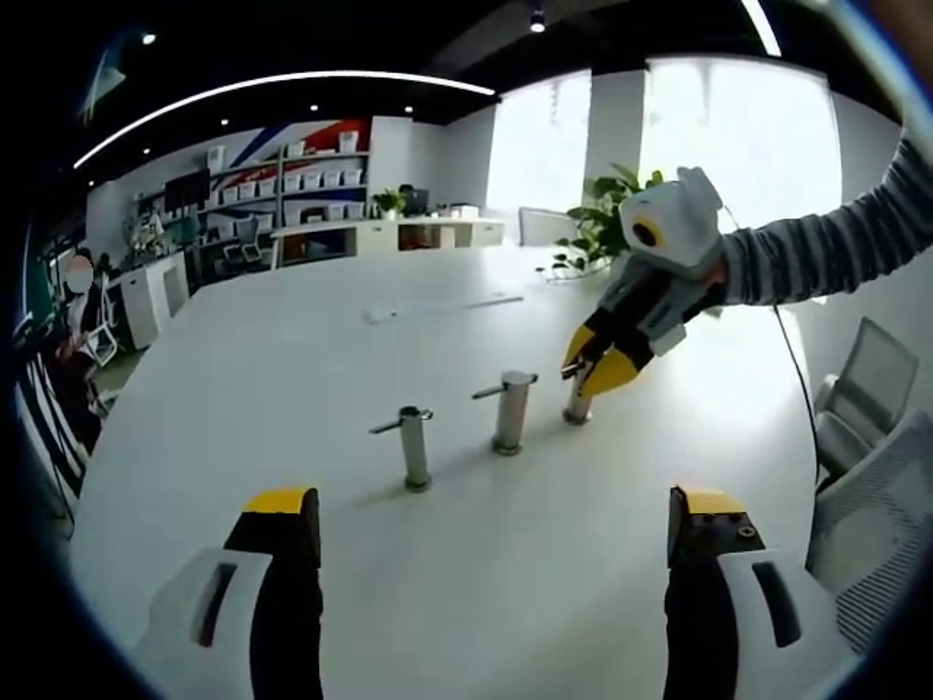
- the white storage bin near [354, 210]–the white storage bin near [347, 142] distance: 48.7 in
